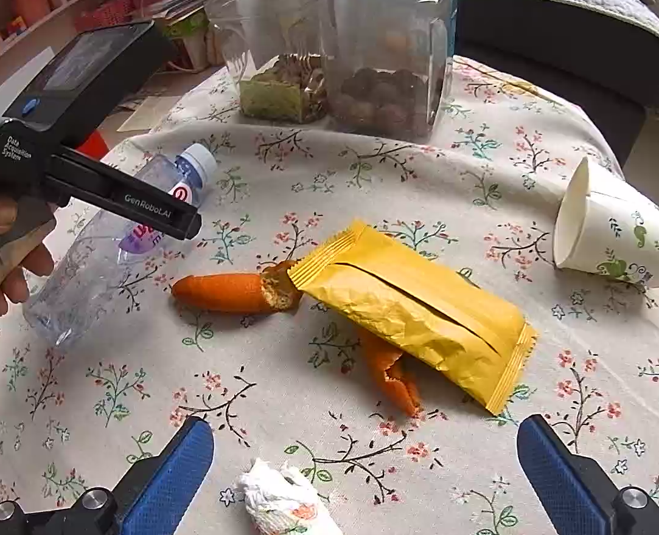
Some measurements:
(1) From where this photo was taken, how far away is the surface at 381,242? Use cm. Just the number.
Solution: 21.4
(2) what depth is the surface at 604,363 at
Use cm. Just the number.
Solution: 17.3
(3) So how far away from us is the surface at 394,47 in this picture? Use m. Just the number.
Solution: 0.233
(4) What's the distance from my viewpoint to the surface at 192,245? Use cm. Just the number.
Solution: 26.1
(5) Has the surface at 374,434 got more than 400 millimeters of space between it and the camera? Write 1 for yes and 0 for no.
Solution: 0
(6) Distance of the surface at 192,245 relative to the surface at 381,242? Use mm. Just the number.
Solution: 137
